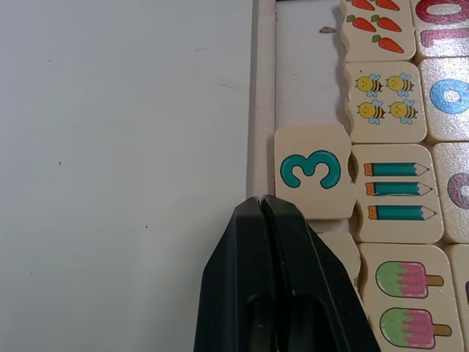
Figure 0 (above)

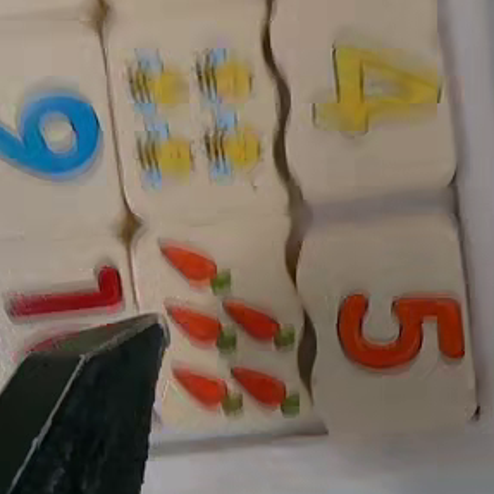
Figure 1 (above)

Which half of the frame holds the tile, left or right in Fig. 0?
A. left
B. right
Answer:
B
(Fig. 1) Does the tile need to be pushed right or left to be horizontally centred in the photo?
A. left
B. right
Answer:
A
